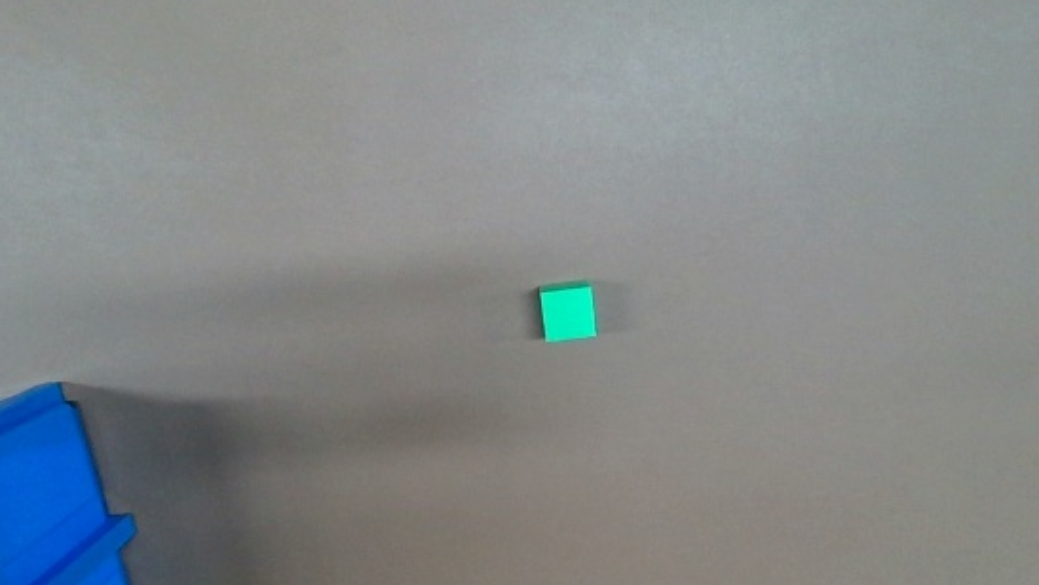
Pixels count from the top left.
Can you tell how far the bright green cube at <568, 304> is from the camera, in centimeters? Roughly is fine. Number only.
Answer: 51
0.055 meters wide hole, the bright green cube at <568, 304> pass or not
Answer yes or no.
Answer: Yes
